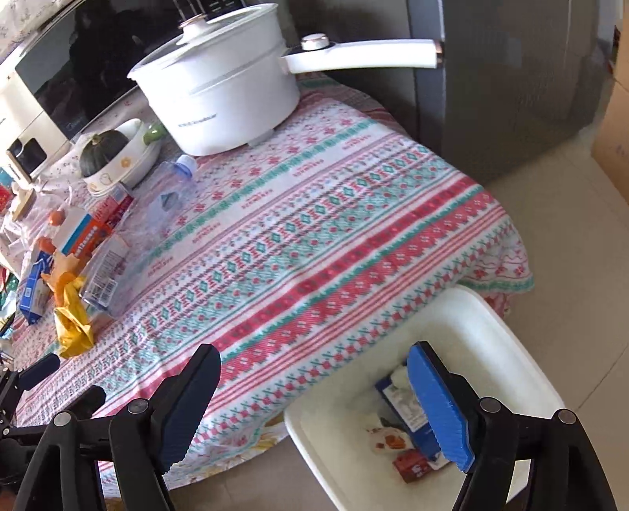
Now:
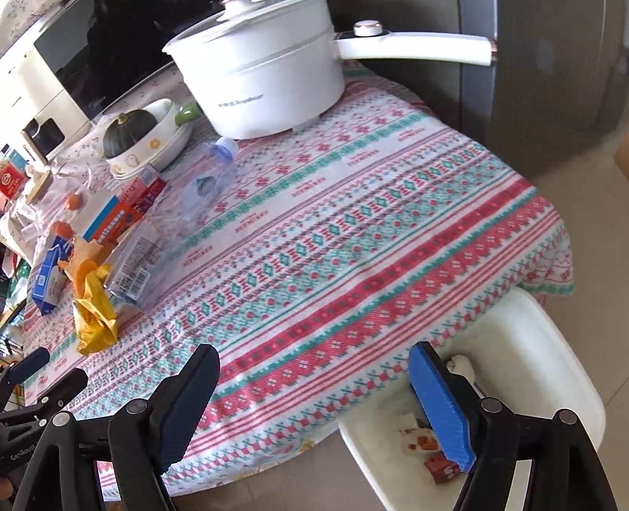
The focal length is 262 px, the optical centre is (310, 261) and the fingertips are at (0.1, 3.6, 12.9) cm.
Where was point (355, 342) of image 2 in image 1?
[288, 341]
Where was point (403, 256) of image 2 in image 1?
[336, 260]
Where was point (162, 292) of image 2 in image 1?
[130, 300]
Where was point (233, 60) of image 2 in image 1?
[189, 83]
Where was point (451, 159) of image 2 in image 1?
[392, 163]
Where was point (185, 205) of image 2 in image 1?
[151, 219]
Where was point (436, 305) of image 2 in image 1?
[365, 305]
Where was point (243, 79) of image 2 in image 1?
[199, 100]
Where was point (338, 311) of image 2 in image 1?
[275, 313]
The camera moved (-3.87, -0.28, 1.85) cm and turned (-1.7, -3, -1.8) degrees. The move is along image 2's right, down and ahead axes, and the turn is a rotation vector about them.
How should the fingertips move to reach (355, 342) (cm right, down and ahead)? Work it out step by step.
In image 1: (288, 341)
Lens distortion: small
With the camera's turn undone = (288, 341) rotated by (1.7, 3, 1.8) degrees = (300, 332)
Parallax in x = 300 - 355 = -55 px
Pixels from centre = 300 - 310 = -10 px
Depth = (focal length * move right - pixels from centre * move ahead) / parallax = (262 * (-3.87) - (-10) * 1.85) / (-55) = (-1013.94 - (-18.5)) / (-55) = -995.44 / (-55) = 18.1 cm
Right of the camera ≈ 3.2 cm
Down from the camera ≈ 5.9 cm
Offset = (right, down, depth) - fingertips = (3.2, 5.9, 18.1) - (0.1, 3.6, 12.9) = (3.1, 2.3, 5.2) cm
Between the fingers? no
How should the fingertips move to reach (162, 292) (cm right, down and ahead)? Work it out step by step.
In image 1: (130, 300)
Lens distortion: too large to triangulate
Depth by eye ≈ 23.8 cm
Right of the camera ≈ -15.3 cm
Down from the camera ≈ 3.2 cm
Offset = (right, down, depth) - fingertips = (-15.3, 3.2, 23.8) - (0.1, 3.6, 12.9) = (-15.4, -0.4, 10.9) cm
Between the fingers? no
